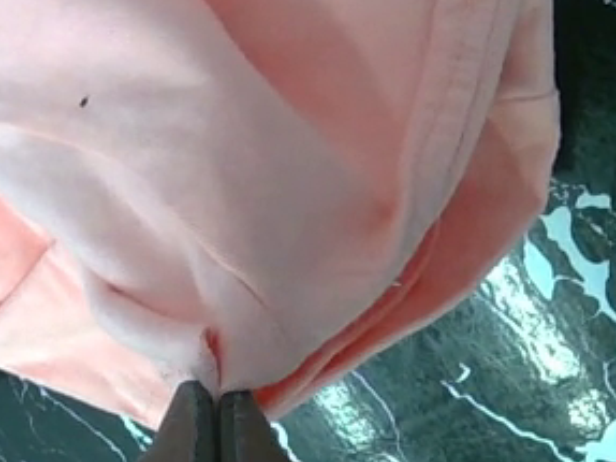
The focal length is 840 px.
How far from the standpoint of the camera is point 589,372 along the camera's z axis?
227 millimetres

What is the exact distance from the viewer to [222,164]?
18.7 cm

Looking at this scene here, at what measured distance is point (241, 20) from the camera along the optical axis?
8.30 inches

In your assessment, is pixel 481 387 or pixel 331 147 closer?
pixel 331 147

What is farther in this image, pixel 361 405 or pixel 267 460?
pixel 361 405

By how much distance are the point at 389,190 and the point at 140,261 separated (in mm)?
59

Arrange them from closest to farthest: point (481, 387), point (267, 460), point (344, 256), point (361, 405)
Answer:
point (267, 460) → point (344, 256) → point (481, 387) → point (361, 405)

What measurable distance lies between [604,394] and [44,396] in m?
0.214

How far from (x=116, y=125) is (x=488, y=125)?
87 millimetres

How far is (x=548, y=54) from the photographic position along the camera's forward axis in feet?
0.634

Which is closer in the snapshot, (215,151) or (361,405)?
(215,151)

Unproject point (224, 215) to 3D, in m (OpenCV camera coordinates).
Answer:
(-0.018, -0.003, 0.183)

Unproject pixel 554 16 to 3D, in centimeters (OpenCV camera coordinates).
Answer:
(5.4, -4.7, 19.7)

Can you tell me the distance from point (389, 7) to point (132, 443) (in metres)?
0.200

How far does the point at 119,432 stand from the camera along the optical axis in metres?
0.320

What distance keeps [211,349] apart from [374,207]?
0.050 meters

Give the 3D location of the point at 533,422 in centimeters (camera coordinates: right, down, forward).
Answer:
(6.3, 5.4, 24.0)

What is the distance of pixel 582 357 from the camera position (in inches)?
8.90

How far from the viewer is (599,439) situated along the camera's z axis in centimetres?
23.3

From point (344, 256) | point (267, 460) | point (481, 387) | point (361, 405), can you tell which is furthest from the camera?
point (361, 405)

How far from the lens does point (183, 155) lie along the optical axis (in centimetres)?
19.1

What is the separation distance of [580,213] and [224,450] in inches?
5.16

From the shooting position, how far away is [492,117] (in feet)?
0.652
